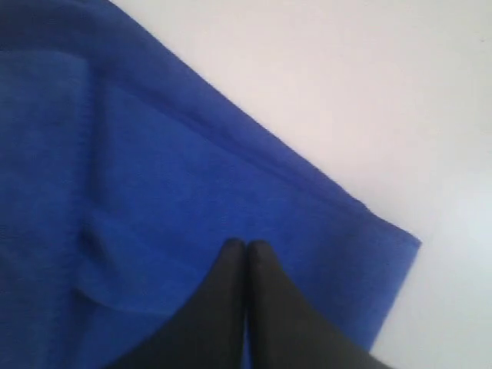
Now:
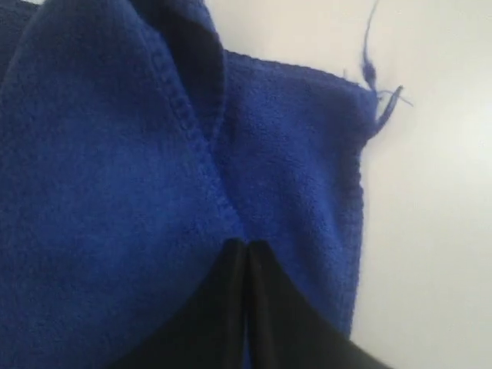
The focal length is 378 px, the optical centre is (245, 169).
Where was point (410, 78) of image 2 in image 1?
out of view
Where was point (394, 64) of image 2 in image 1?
out of view
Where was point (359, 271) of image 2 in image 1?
out of view
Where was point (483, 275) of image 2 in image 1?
out of view
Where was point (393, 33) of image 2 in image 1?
out of view
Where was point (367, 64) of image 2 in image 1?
out of view
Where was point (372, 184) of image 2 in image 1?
out of view
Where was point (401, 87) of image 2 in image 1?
out of view
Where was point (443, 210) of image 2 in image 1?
out of view
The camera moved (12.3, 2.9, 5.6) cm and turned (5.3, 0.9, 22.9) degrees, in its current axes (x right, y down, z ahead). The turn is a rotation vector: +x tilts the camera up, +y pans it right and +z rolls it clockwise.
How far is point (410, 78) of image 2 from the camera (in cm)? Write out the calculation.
In image 1: out of view, so can't triangulate
Depth ≈ 15.8 cm
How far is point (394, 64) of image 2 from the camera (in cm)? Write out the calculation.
In image 1: out of view, so can't triangulate
Depth ≈ 16.0 cm
